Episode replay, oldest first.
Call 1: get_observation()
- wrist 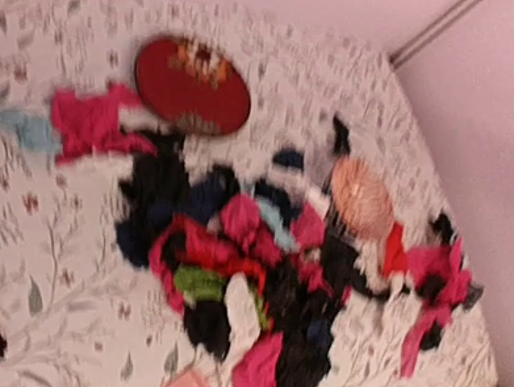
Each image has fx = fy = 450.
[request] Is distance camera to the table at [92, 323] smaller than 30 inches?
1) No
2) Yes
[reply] 2
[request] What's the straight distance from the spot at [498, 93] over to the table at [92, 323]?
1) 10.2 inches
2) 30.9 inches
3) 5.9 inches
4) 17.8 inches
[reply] 2
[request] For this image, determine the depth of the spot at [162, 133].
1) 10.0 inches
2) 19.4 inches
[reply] 2
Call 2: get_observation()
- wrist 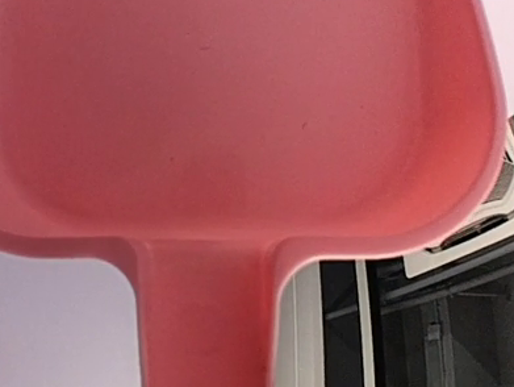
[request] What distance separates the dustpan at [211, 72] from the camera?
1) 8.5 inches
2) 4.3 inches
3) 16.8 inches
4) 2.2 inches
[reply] 2
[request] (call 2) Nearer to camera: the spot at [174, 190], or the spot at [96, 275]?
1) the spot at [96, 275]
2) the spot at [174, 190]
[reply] 2
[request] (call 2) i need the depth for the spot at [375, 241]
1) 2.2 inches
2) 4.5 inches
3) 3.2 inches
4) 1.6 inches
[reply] 3
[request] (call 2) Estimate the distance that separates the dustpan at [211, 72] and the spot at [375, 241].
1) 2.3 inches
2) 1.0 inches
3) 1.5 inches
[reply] 1
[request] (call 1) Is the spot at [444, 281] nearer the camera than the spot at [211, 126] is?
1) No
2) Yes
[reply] 1
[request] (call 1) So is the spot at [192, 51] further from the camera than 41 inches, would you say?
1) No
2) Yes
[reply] 1
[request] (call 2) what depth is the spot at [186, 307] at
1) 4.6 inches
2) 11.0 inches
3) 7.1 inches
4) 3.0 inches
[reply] 4
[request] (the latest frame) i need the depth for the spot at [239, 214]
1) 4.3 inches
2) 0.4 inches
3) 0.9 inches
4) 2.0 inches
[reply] 1
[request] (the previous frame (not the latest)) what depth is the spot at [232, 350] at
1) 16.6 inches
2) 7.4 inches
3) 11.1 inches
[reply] 1
